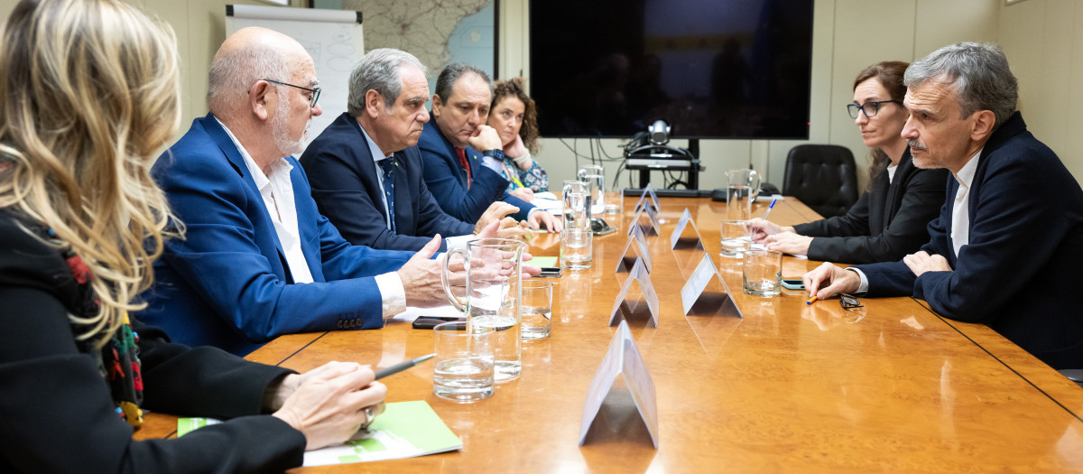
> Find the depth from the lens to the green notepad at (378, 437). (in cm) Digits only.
113.4
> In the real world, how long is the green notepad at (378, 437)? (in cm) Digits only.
27.0
